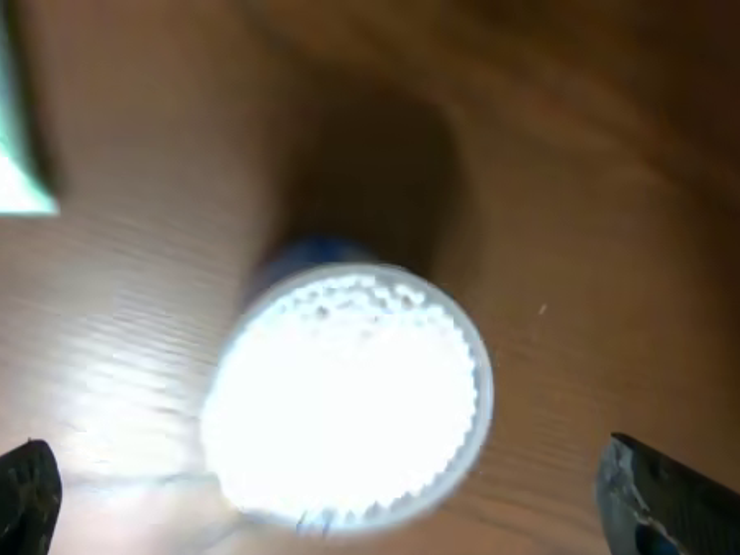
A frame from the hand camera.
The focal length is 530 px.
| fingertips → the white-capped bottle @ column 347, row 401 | 5.4 cm |
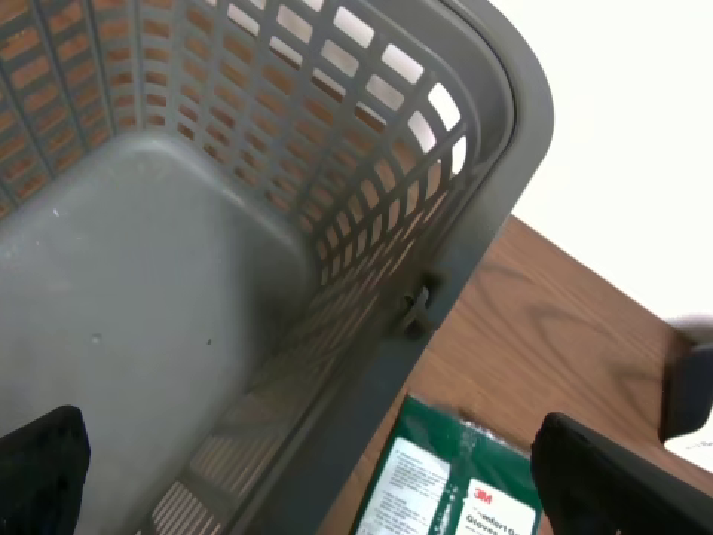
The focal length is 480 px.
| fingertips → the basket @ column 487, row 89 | 20.2 cm |
